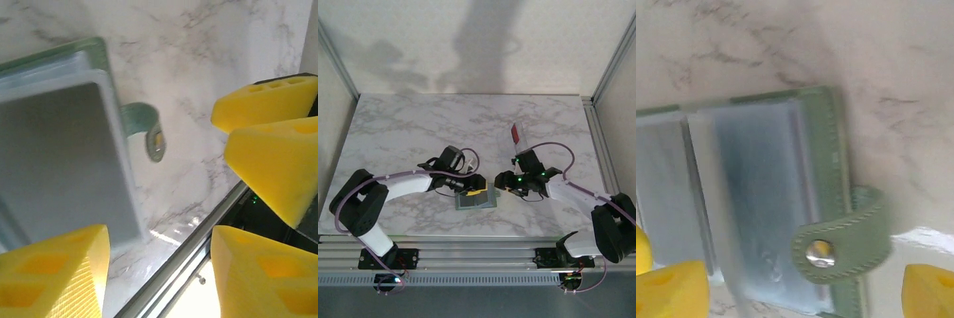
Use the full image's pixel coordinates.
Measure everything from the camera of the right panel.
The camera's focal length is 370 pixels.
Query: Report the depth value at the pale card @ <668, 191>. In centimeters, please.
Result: 20.9 cm
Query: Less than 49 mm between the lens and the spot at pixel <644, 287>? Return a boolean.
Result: false
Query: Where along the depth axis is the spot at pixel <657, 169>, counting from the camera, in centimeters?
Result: 21.1 cm
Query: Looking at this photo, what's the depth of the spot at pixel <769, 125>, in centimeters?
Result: 15.9 cm
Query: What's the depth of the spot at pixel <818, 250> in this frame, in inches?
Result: 5.1 in
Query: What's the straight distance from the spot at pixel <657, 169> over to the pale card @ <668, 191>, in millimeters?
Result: 14 mm
